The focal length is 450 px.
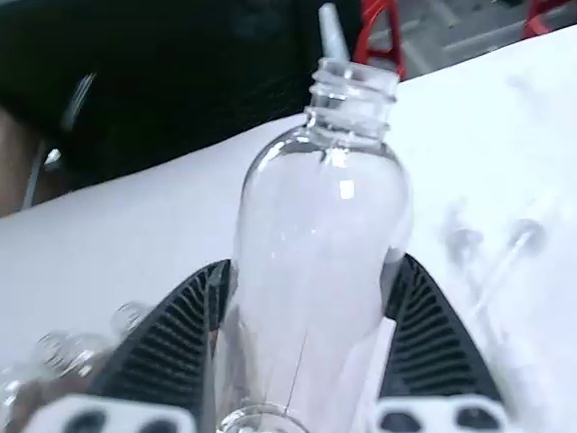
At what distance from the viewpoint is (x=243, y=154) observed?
496mm

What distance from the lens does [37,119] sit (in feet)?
1.893

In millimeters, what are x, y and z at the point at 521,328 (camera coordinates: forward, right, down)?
(302, 160, 77)

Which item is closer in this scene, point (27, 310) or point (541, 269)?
point (541, 269)

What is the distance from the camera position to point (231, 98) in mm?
593

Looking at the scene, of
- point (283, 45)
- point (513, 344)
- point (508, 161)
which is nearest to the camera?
point (513, 344)

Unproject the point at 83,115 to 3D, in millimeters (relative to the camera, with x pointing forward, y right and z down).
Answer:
(569, -252, -125)

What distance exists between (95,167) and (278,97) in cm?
27.8

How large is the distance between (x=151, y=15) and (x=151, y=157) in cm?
22.6

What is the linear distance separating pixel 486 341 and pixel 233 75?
0.418m

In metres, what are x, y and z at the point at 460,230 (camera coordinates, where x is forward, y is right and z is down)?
(0.364, 0.141, 0.012)

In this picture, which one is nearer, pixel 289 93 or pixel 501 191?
pixel 501 191

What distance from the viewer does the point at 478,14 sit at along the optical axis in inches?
66.52

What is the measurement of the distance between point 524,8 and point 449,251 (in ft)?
5.501

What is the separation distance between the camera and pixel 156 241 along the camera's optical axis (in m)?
0.441

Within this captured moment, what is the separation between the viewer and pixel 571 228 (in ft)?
1.118

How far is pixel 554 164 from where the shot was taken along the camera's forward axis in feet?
1.261

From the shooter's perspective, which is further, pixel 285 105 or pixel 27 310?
pixel 285 105

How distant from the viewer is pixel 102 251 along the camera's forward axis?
449 mm

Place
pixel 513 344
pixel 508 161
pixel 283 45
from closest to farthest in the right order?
pixel 513 344, pixel 508 161, pixel 283 45

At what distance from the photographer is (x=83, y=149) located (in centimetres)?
62.6

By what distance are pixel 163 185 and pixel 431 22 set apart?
1.603 m

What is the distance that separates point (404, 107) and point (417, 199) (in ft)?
0.436
